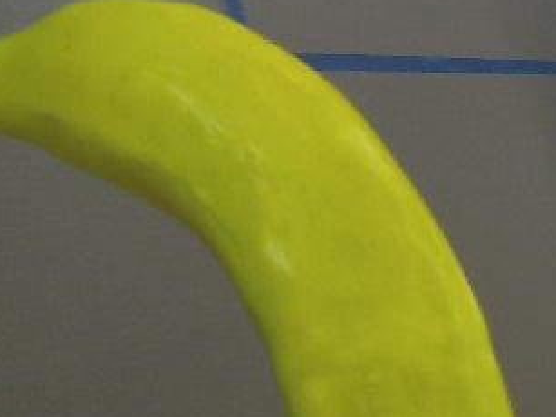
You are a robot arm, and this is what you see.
Question: Tell me the distance from the viewpoint to pixel x=259, y=365. In cm, please.
Answer: Roughly 37.4 cm.

Question: Pixel x=113, y=174 and pixel x=482, y=260: which one is nearer to the camera?
Answer: Pixel x=113, y=174.

Question: Where along the depth axis is pixel x=2, y=203, counting from the camera in cm?
Answer: Roughly 34.3 cm.

Question: Please give distance of pixel x=482, y=260 from pixel x=113, y=174. In cm, please.
Answer: Roughly 36.6 cm.

Question: depth of pixel x=373, y=303
In cm, please.
Answer: Roughly 10.6 cm.

Question: Depth to pixel x=229, y=138, please. In cm, please.
Answer: Roughly 11.1 cm.

Question: Less than 4.6 cm between the lens and pixel x=243, y=104? Answer yes or no.
Answer: No.

Question: How far would I have to move to get from pixel x=229, y=138 to pixel x=243, y=104 in a straight line in cm?
Answer: Roughly 0.5 cm.

